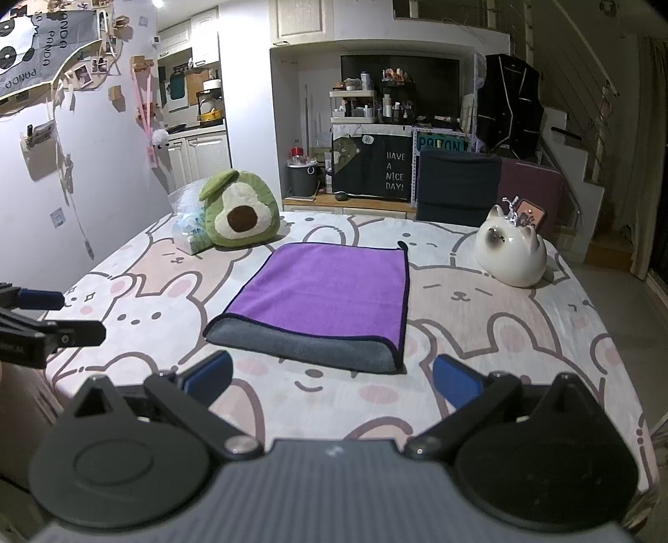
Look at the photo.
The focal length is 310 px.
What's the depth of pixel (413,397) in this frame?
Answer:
0.365 m
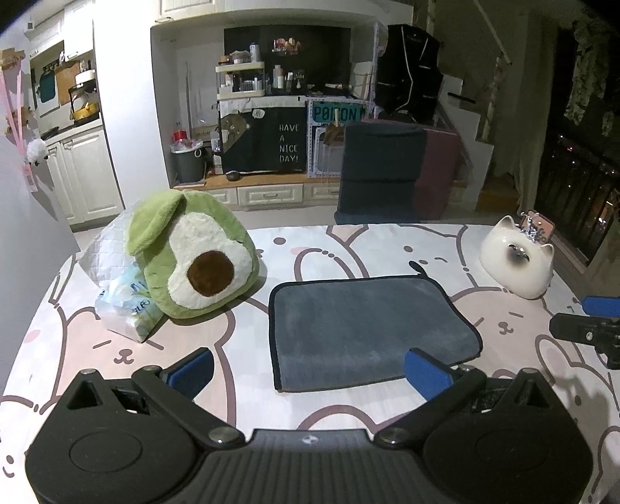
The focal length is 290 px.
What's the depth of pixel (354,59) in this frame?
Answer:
1.729 m
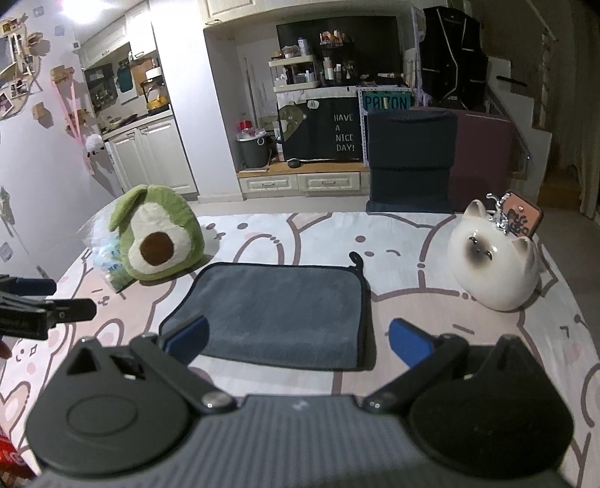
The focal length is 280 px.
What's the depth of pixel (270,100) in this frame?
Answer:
2.206 m
